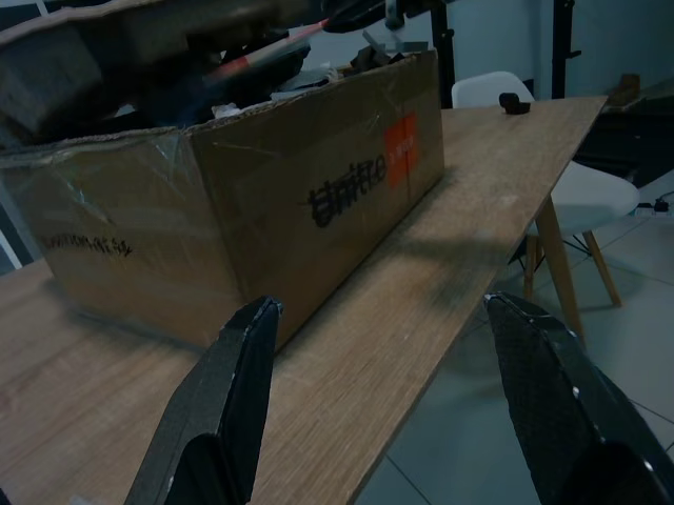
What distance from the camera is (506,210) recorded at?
47.2 centimetres

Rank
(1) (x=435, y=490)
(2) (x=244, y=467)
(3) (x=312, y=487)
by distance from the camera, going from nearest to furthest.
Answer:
(2) (x=244, y=467) < (3) (x=312, y=487) < (1) (x=435, y=490)

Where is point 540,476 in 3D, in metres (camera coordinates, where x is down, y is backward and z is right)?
(0.041, -0.078, 0.036)

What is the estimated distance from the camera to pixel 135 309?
37.6cm

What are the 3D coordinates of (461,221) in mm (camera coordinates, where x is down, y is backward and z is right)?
(-33, -470, 128)

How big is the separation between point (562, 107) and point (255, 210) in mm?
816

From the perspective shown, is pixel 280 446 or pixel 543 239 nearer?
pixel 280 446

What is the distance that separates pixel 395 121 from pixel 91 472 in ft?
1.351

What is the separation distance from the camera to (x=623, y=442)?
0.204ft

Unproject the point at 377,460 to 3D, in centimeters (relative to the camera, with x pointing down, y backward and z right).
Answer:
(11.2, -22.7, 1.7)

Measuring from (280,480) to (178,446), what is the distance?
0.593 feet

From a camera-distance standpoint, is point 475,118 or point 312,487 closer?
point 312,487

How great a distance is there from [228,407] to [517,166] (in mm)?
603

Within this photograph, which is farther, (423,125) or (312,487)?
(423,125)

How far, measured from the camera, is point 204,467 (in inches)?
2.61

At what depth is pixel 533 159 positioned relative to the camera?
23.99 inches

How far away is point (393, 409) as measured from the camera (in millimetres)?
248

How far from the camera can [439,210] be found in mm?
510

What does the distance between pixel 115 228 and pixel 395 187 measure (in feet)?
0.961

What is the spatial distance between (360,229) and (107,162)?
0.231m

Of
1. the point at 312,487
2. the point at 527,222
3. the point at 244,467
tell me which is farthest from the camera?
the point at 527,222

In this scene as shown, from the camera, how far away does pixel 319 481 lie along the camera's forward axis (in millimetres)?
215

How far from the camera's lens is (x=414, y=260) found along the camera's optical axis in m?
0.412
